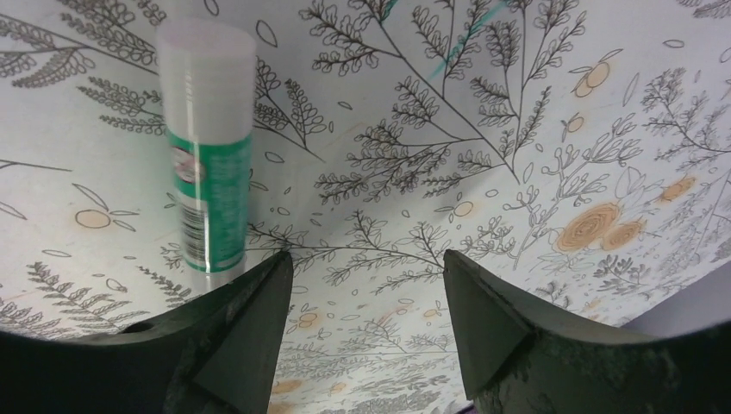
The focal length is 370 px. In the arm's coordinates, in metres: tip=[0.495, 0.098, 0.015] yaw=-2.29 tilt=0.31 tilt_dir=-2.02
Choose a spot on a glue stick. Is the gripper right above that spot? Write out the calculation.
Glue stick: pixel (206, 51)
Going straight down, the gripper lands at: (359, 238)
Offset right in the picture ≈ -0.036 m
Offset up in the picture ≈ 0.087 m
Picture right, in the arm's axes = (cos(yaw), sin(yaw)) = (cos(-2.29), sin(-2.29)) = (-0.659, -0.752)
Picture up, in the arm's axes = (-sin(yaw), cos(yaw)) = (0.752, -0.659)
Move = offset right · picture right + offset up · picture up = -0.036 · (-0.659, -0.752) + 0.087 · (0.752, -0.659) = (0.089, -0.030) m
New position = tip + move = (0.495, 0.098) + (0.089, -0.030) = (0.584, 0.068) m
Length of the move = √(0.089² + (-0.030)²) = 0.094 m
Lined up (within 0.02 m)? 0.094 ≥ 0.02, so no
